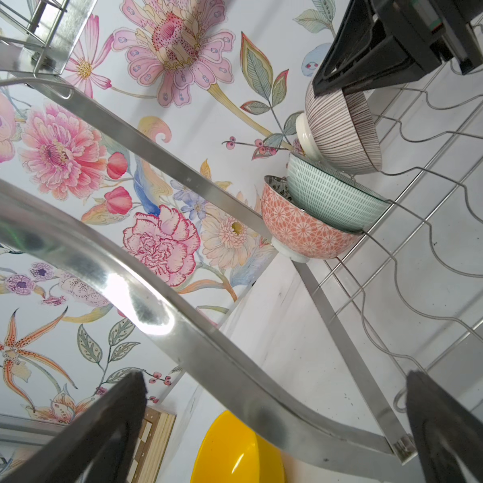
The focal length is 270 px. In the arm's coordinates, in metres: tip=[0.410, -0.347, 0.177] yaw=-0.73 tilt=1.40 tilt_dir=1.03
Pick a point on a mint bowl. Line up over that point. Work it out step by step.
Mint bowl: pixel (332, 197)
Where the gripper would land: (471, 465)
Error right in the image ≈ 0.011 m (as if seen from straight overhead; perspective puts the point's pixel left of the landing spot)
Error up in the image ≈ 0.160 m
Image right, in the arm's axes = (cos(yaw), sin(yaw)) = (cos(-0.73), sin(-0.73)) = (0.745, -0.667)
Image up, in the arm's axes = (-sin(yaw), cos(yaw)) = (0.667, 0.745)
Move = error right × image right + error up × image up = 0.011 × (0.745, -0.667) + 0.160 × (0.667, 0.745) = (0.115, 0.112) m
New position = tip + move = (0.410, -0.347) + (0.115, 0.112) = (0.525, -0.235) m
Length of the move = √(0.115² + 0.112²) = 0.161 m
Lined up before the move (within 0.02 m)? 0.161 ≥ 0.02, so no
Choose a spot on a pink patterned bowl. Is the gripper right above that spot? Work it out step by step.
Pink patterned bowl: pixel (307, 230)
Where the gripper would land: (471, 465)
Error right in the image ≈ -0.021 m
Error up in the image ≈ 0.146 m
Image right, in the arm's axes = (cos(yaw), sin(yaw)) = (cos(-0.73), sin(-0.73)) = (0.745, -0.667)
Image up, in the arm's axes = (-sin(yaw), cos(yaw)) = (0.667, 0.745)
Move = error right × image right + error up × image up = -0.021 × (0.745, -0.667) + 0.146 × (0.667, 0.745) = (0.082, 0.123) m
New position = tip + move = (0.410, -0.347) + (0.082, 0.123) = (0.492, -0.224) m
Length of the move = √(0.082² + 0.123²) = 0.148 m
Lined up (within 0.02 m)? 0.148 ≥ 0.02, so no
